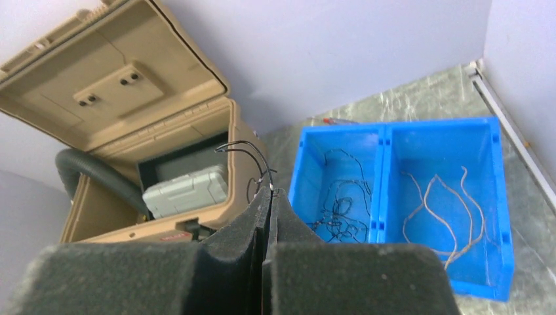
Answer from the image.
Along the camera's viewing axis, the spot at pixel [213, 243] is 7.6 centimeters out.
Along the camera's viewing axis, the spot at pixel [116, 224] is 71.8 centimeters out.
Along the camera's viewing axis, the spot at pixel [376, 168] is 44.2 centimeters out.
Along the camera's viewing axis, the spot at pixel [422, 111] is 57.1 centimeters out.
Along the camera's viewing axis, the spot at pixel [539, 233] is 41.0 centimeters out.
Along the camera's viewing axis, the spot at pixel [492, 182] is 38.3 centimeters out.
